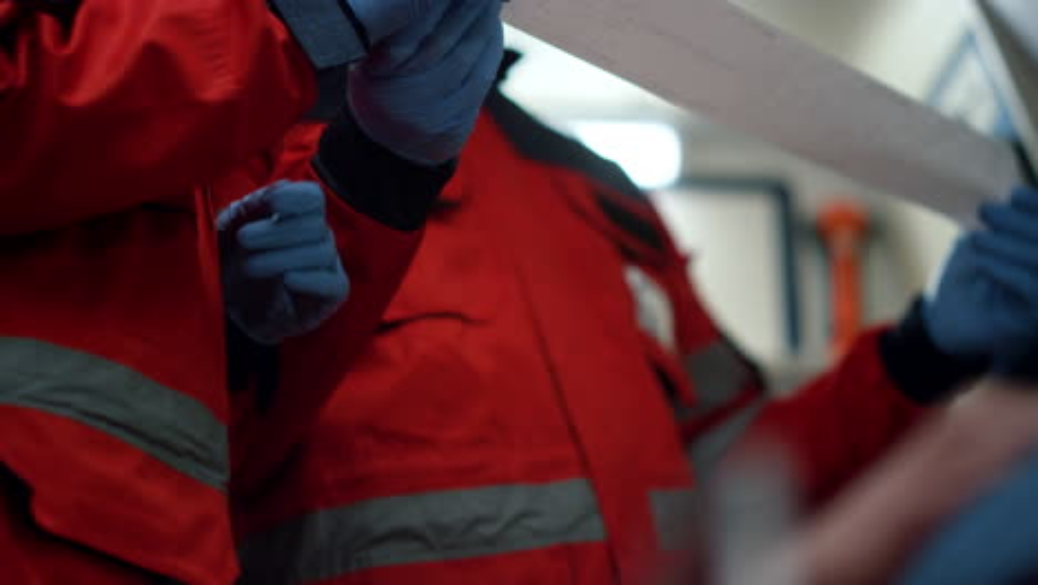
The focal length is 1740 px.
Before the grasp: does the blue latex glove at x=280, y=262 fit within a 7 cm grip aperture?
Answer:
no
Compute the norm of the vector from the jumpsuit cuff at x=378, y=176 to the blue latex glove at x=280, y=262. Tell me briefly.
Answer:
Around 9.0 cm, point to point.
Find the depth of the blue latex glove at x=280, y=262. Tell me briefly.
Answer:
Roughly 117.7 cm.
